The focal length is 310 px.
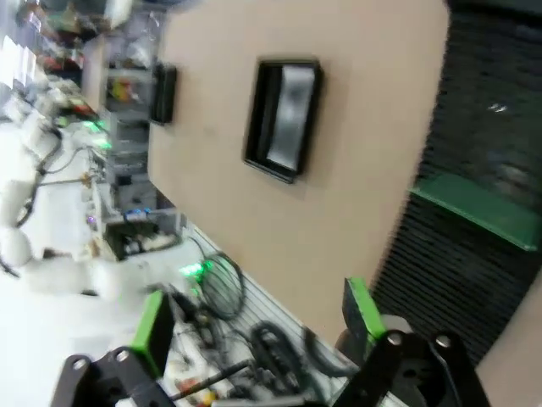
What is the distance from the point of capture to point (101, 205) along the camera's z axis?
2569 mm

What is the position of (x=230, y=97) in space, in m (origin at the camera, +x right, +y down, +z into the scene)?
(-0.083, -0.231, 0.601)

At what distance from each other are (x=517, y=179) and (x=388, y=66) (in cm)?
20.6

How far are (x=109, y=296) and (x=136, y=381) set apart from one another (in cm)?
91.4

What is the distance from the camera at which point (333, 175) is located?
430 millimetres

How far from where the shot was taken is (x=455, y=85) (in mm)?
263

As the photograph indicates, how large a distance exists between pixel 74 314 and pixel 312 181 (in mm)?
3312

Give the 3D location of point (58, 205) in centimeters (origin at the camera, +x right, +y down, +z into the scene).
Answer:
(-176.9, -3.2, 213.7)

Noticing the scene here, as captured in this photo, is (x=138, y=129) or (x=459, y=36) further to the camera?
(x=138, y=129)

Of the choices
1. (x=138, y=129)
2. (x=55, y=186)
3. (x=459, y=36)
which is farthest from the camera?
(x=138, y=129)

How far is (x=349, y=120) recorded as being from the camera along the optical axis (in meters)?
0.397

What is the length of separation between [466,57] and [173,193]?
2.615 ft

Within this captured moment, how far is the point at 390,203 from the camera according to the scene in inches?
14.38

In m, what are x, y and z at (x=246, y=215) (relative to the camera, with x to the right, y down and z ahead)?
(-0.048, 0.012, 0.600)

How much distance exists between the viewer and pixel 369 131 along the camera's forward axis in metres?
0.375

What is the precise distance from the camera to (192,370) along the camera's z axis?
115.3 cm

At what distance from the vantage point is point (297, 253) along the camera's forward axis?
1.653 feet

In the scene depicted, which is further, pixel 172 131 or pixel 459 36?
pixel 172 131

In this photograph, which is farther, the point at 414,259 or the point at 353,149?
the point at 353,149

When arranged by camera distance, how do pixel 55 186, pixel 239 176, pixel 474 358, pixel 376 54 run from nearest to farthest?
1. pixel 474 358
2. pixel 376 54
3. pixel 239 176
4. pixel 55 186

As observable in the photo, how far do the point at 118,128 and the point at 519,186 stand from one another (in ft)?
8.674

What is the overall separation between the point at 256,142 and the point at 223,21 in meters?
0.323

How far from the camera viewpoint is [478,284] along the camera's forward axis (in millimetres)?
268
